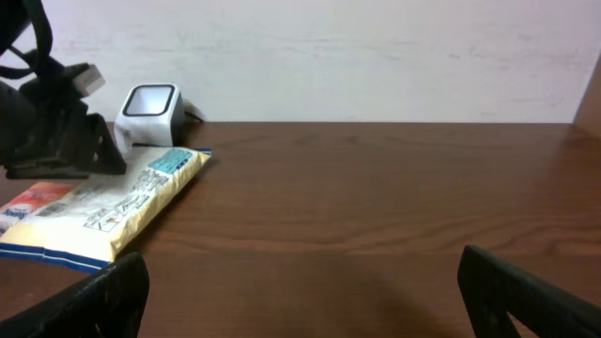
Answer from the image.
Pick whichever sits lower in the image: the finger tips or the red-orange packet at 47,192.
The finger tips
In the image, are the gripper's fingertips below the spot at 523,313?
Nope
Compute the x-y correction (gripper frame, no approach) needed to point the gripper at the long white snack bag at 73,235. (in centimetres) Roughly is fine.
22 centimetres left, then 11 centimetres down
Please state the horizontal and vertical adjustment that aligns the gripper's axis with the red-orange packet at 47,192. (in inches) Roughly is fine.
12 inches left, then 4 inches down
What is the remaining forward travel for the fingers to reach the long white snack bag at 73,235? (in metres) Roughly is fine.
About 0.17 metres
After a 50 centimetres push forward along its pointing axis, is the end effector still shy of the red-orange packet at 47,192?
Nope
